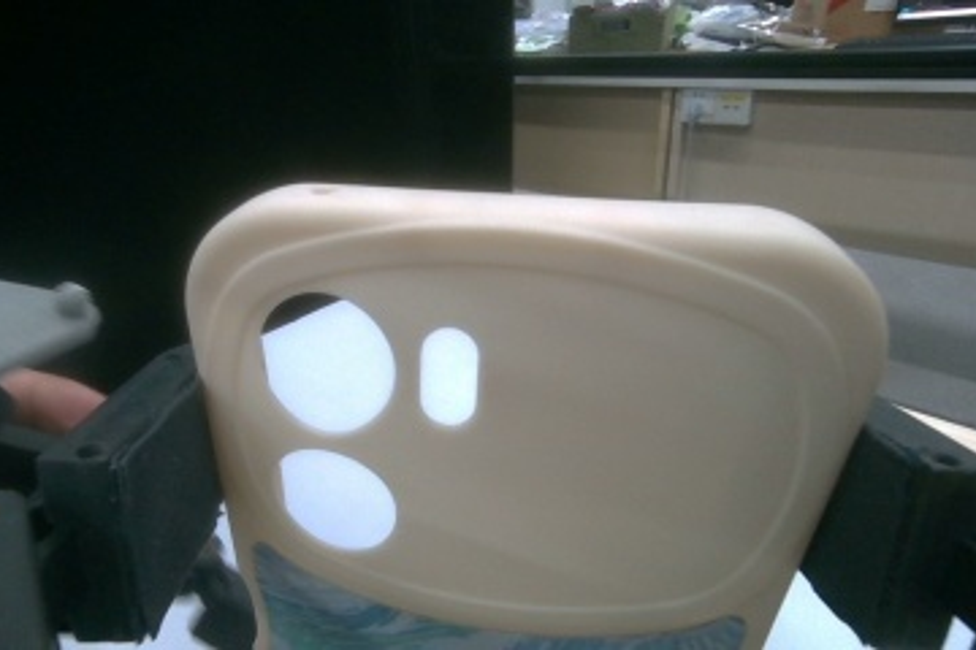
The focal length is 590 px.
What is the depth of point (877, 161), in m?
1.273
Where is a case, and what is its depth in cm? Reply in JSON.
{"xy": [551, 448], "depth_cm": 7.5}
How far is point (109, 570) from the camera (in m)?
0.065
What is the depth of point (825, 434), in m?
0.070
